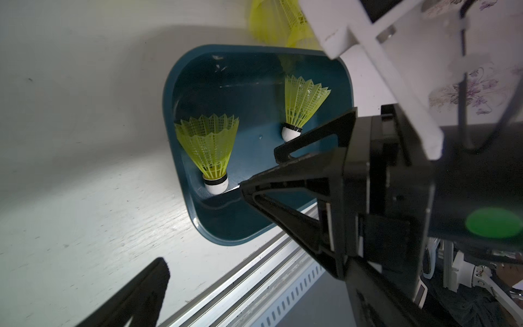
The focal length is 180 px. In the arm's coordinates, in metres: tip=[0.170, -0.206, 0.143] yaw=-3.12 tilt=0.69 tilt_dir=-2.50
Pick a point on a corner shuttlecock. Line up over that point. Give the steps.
Corner shuttlecock: at (207, 153)
Where the gripper would land: (193, 201)
Error right in the picture ≈ 0.007 m
Error up in the picture ≈ 0.050 m
Picture right, in the arm's axes = (cos(yaw), sin(yaw)) = (cos(-3.12), sin(-3.12)) = (-1.000, -0.022)
Picture up, in the arm's axes = (-sin(yaw), cos(yaw)) = (0.022, -1.000)
Move = error right × picture right + error up × picture up = 0.007 × (-1.000, -0.022) + 0.050 × (0.022, -1.000) = (-0.006, -0.050) m
New position = tip + move = (0.170, -0.206) + (-0.006, -0.050) = (0.164, -0.256) m
Distance to move = √((-0.006)² + (-0.050)²) = 0.050 m
Lined up before moving (within 0.02 m)? 0.050 ≥ 0.02, so no
